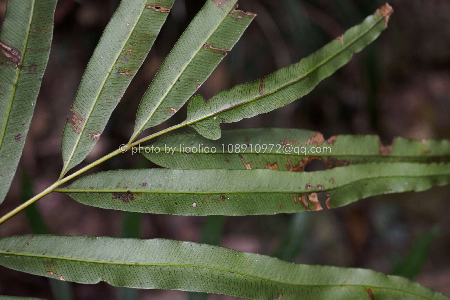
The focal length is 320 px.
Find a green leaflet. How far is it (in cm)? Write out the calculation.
Pixel: (284, 81)
Edges: (194, 128), (392, 11)
Apparent size = sqrt((392 - 194)**2 + (128 - 11)**2) = 230 px
True size ~ 12.5 cm
Distance = focal length * true size / apparent size = 320 * 12.5 / 230 = 17.4 cm
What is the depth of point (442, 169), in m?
0.199
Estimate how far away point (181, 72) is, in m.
0.173
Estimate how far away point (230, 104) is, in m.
0.174
